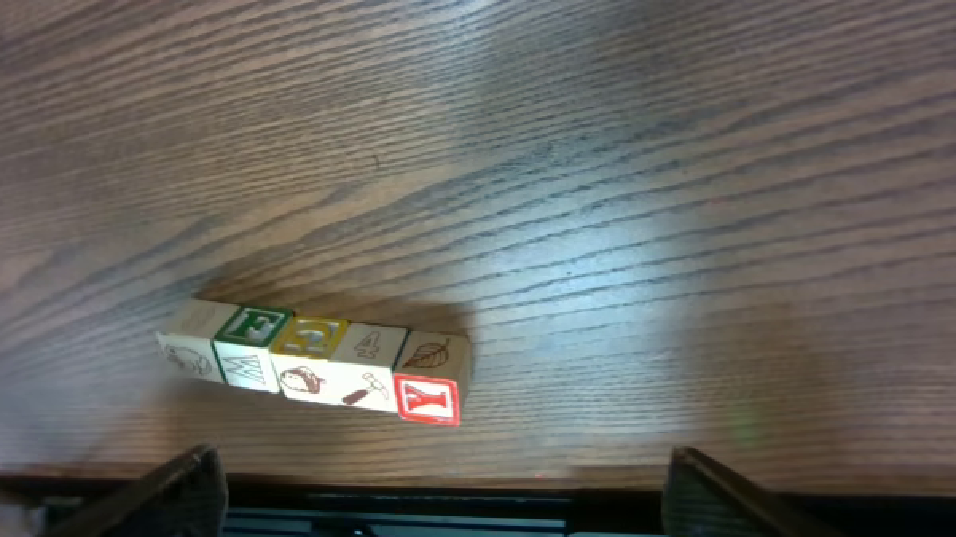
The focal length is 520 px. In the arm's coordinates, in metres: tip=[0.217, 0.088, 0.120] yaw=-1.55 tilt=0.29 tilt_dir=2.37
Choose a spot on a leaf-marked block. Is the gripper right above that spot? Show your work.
Leaf-marked block: at (434, 364)
Spot straight below the gripper: (512, 182)
Error right in the image ≈ -0.027 m
Error up in the image ≈ -0.081 m
Image right, in the arm's axes = (cos(yaw), sin(yaw)) = (cos(-1.55), sin(-1.55)) = (0.021, -1.000)
Image up, in the arm's axes = (-sin(yaw), cos(yaw)) = (1.000, 0.021)
Move = error right × image right + error up × image up = -0.027 × (0.021, -1.000) + (-0.081) × (1.000, 0.021) = (-0.082, 0.025) m
New position = tip + move = (0.217, 0.088) + (-0.082, 0.025) = (0.135, 0.113) m
Length of the move = √((-0.082)² + 0.025²) = 0.086 m
Lined up (within 0.02 m)? 0.086 ≥ 0.02, so no
